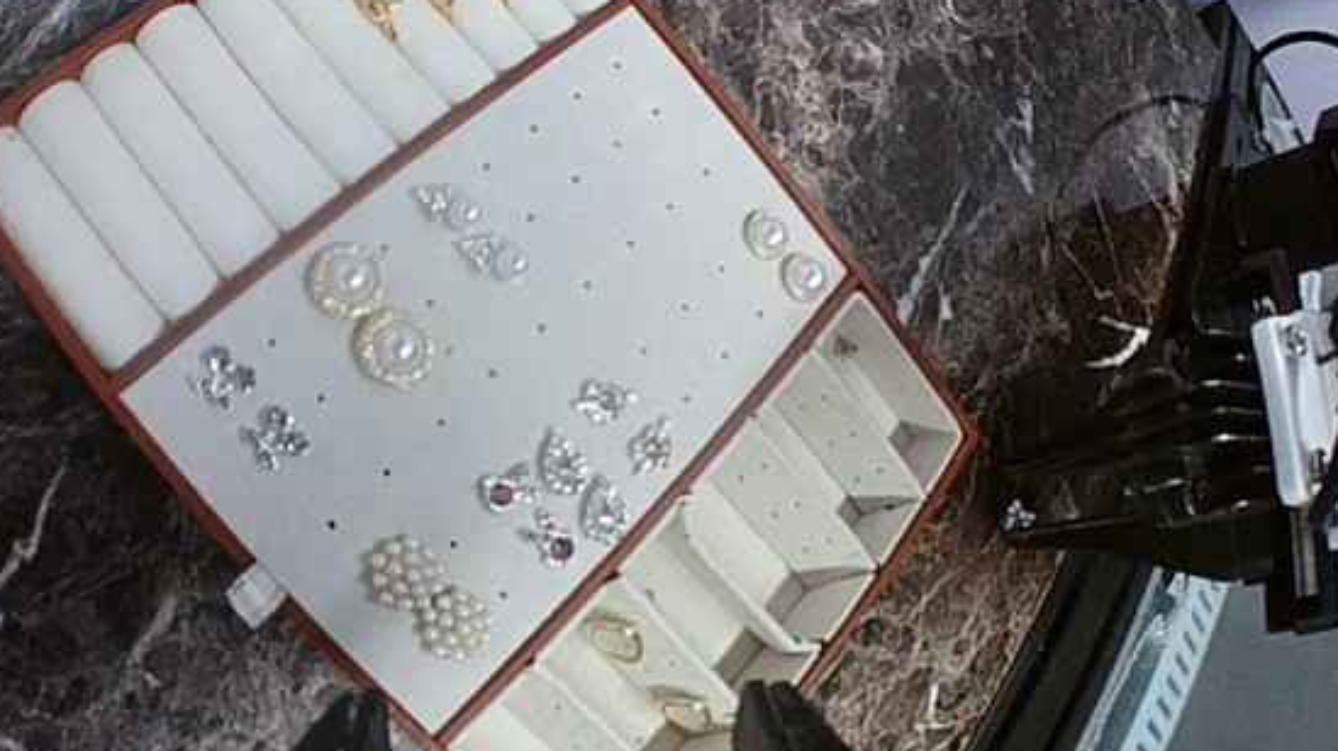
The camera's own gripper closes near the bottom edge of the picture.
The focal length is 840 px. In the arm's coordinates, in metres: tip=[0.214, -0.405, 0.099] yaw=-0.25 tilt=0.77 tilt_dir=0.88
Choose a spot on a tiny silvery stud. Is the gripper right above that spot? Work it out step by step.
Tiny silvery stud: at (223, 379)
Spot straight below the gripper: (446, 653)
Error right in the image ≈ -0.043 m
Error up in the image ≈ 0.050 m
Image right, in the arm's axes = (cos(yaw), sin(yaw)) = (cos(-0.25), sin(-0.25)) = (0.969, -0.247)
Image up, in the arm's axes = (-sin(yaw), cos(yaw)) = (0.247, 0.969)
Move = error right × image right + error up × image up = -0.043 × (0.969, -0.247) + 0.050 × (0.247, 0.969) = (-0.029, 0.059) m
New position = tip + move = (0.214, -0.405) + (-0.029, 0.059) = (0.185, -0.346) m
Distance to move = √((-0.029)² + 0.059²) = 0.066 m
Lined up (within 0.02 m)? 0.066 ≥ 0.02, so no
